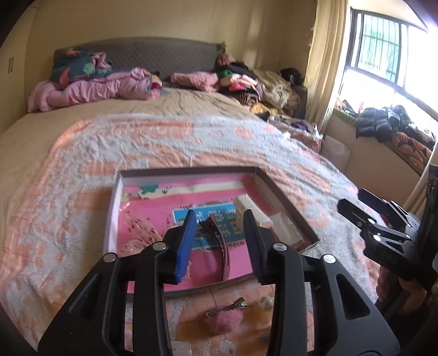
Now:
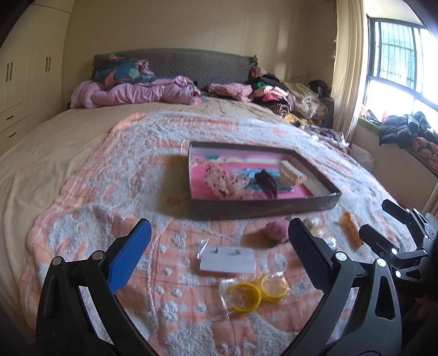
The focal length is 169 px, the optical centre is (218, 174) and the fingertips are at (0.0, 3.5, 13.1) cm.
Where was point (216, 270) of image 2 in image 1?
out of view
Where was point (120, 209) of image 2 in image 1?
[47, 283]
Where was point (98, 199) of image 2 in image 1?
[32, 262]
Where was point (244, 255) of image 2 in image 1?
[180, 351]
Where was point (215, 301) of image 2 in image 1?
out of view
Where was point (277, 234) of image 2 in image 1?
[219, 331]
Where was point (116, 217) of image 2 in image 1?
[45, 297]
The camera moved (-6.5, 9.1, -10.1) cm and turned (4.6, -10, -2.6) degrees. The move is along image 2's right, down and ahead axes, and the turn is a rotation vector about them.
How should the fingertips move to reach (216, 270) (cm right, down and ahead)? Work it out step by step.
In image 1: out of view, so can't triangulate
Estimated depth ~ 16.6 cm
Right of the camera ~ -0.2 cm
Down from the camera ~ 10.8 cm
From the fingertips = (right, down, depth) - fingertips = (-0.2, 10.8, 16.6) - (0.0, 3.5, 13.1) = (-0.2, 7.3, 3.5) cm
If I closed now, would that point be between the fingertips? no
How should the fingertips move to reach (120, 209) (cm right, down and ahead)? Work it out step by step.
In image 1: (47, 283)
Lens distortion: too large to triangulate
Estimated depth ~ 21.8 cm
Right of the camera ~ -14.7 cm
Down from the camera ~ 5.2 cm
From the fingertips = (right, down, depth) - fingertips = (-14.7, 5.2, 21.8) - (0.0, 3.5, 13.1) = (-14.7, 1.7, 8.7) cm
If I closed now, would that point be between the fingertips? no
